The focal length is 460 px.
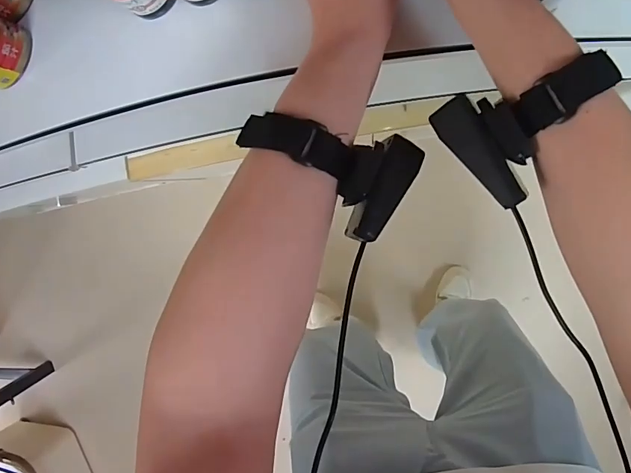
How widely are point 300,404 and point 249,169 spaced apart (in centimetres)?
50.2

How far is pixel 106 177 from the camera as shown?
81.2 cm

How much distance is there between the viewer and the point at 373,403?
0.633 m

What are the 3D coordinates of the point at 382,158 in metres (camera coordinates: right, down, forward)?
(0.041, -0.048, 0.281)

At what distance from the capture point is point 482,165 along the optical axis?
0.240 metres

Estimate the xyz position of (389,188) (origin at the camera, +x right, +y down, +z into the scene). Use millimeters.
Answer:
(46, -30, 286)

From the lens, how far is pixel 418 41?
1.031 ft

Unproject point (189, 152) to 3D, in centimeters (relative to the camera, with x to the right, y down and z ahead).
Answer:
(-23.2, -14.8, 81.0)

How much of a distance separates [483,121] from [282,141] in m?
0.116

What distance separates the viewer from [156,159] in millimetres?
809

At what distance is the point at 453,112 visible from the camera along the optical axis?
9.57 inches

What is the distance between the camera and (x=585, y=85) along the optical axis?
200 millimetres

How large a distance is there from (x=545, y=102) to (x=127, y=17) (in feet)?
1.118

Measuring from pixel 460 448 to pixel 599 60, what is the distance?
1.570 ft

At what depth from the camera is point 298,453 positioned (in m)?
0.582

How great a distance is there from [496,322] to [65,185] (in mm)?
864

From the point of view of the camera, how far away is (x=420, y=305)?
4.131ft
